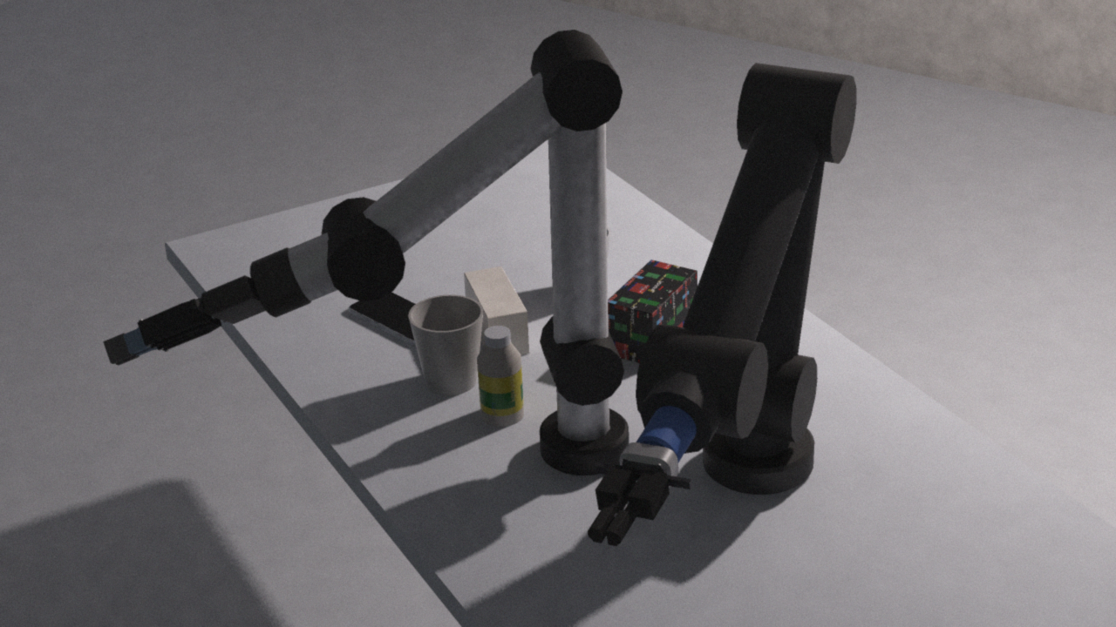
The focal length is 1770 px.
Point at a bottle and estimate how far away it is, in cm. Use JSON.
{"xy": [500, 379], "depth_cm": 205.0}
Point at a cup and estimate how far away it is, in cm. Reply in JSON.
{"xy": [447, 341], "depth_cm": 209.5}
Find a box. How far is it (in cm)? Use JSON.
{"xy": [499, 304], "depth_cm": 220.9}
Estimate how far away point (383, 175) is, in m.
4.223
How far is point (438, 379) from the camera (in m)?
2.133
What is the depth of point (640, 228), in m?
2.505
